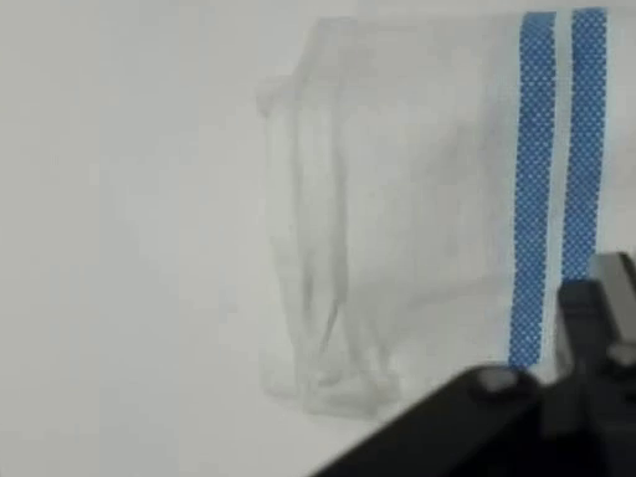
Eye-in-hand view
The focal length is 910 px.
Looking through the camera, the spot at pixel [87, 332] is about 15.7 in away.
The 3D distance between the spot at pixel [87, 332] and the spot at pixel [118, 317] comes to 0.7 in.
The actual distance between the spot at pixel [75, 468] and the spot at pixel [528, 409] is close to 13.6 in.
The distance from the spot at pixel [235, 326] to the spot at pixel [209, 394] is 1.3 in.
